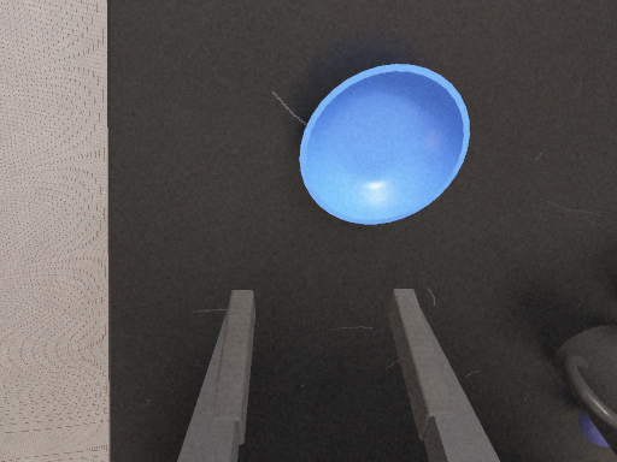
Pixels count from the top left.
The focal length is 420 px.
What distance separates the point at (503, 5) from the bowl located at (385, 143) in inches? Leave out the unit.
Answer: 3.2
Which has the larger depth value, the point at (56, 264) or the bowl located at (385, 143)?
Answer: point at (56, 264)
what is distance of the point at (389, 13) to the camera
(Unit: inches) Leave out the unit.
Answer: 7.4
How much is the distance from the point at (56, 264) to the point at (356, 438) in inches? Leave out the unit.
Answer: 51.0
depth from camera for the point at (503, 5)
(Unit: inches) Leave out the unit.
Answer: 7.6
